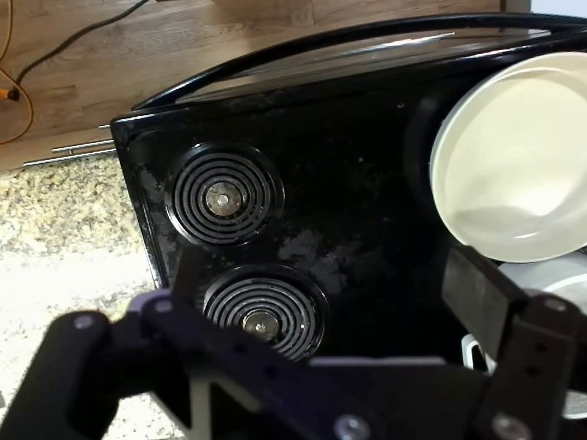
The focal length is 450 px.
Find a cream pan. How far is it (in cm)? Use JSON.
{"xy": [527, 152], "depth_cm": 62.1}
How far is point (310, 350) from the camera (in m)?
0.782
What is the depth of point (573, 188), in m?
0.635
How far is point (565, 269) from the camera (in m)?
0.598
